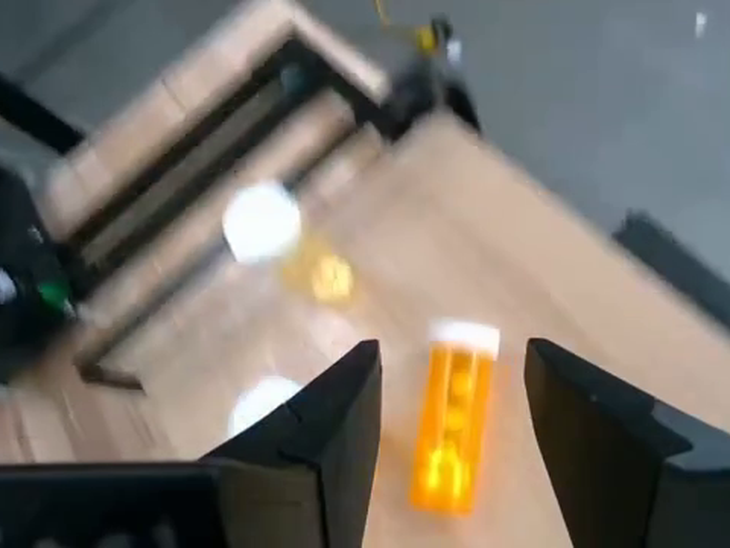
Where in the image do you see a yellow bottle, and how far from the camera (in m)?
(277, 236), 0.169 m

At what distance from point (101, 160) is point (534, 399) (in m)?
0.58

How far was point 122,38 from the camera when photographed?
2.25 metres

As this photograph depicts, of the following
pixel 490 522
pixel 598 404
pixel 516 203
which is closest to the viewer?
pixel 598 404

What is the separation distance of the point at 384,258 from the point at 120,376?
0.439 ft

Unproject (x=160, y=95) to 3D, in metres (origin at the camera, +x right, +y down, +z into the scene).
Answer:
(-0.224, -0.198, 0.570)

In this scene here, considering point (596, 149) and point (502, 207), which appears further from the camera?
point (596, 149)

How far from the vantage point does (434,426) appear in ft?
0.57

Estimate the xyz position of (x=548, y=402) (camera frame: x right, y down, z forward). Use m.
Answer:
(0.034, 0.024, 0.088)

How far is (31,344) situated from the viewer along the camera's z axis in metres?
0.48

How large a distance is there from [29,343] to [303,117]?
12.71 inches

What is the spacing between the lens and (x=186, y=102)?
545 mm

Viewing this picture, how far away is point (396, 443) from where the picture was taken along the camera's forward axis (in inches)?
7.46

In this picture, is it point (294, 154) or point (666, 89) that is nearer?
point (294, 154)

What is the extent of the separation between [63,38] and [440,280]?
9.391 feet

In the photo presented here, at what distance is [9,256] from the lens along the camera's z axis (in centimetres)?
47.0

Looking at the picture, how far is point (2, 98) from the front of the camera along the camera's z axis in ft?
3.75

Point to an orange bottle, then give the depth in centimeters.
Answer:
(452, 422), 17.2 centimeters

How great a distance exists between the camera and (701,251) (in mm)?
1075
